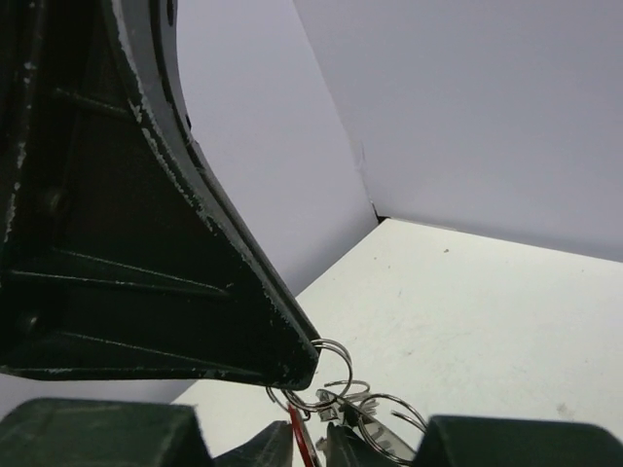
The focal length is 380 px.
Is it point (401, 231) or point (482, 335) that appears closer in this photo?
point (482, 335)

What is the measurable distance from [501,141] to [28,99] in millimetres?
606

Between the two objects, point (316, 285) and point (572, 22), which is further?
point (316, 285)

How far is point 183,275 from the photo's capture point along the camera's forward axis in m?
0.087

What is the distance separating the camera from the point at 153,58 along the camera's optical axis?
7.4 cm

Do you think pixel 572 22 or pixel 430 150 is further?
pixel 430 150

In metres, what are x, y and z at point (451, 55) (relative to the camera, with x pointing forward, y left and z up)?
(0.539, -0.201, 0.250)

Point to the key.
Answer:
[299, 430]

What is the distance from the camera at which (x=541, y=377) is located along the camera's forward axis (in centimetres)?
41.9

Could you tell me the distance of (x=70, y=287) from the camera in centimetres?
8.3

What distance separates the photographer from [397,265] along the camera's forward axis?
26.68 inches

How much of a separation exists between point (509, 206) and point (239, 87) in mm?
488

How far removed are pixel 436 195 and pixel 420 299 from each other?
0.230m

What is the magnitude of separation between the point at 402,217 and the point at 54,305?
802 millimetres

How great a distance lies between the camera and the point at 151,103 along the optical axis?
7.4 cm

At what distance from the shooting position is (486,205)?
0.651 m

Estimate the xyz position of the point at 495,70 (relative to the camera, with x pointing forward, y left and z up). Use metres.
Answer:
(0.508, -0.250, 0.217)

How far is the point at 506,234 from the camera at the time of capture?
653 mm
